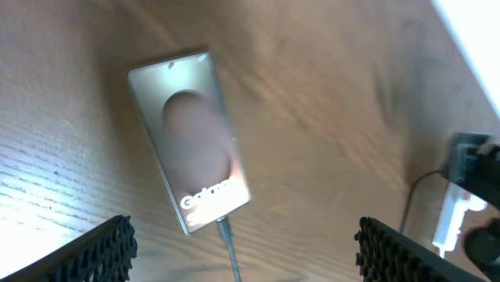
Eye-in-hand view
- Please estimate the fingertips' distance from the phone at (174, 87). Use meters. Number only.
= 0.168
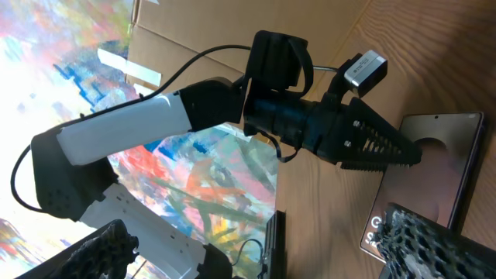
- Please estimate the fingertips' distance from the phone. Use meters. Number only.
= 0.233
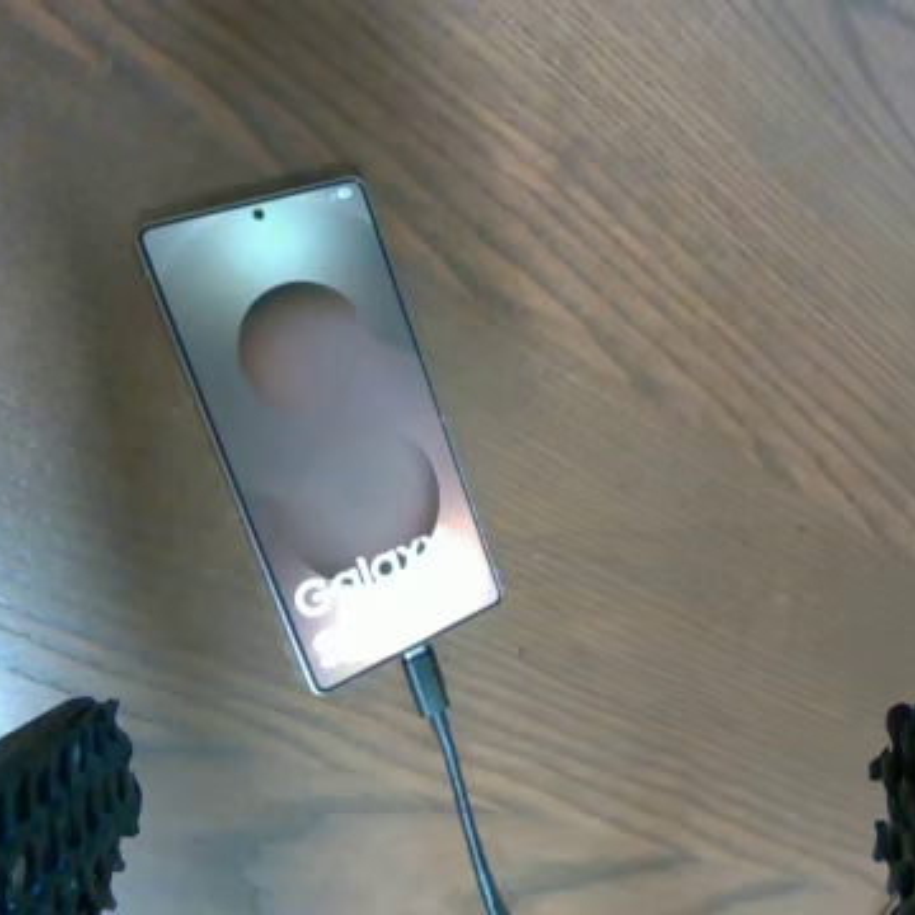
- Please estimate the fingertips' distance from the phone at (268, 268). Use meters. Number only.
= 0.213
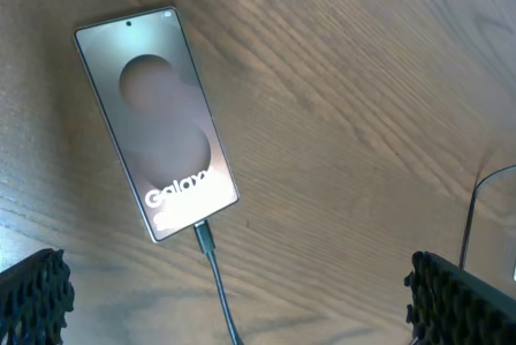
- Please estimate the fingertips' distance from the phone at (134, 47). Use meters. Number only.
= 0.213
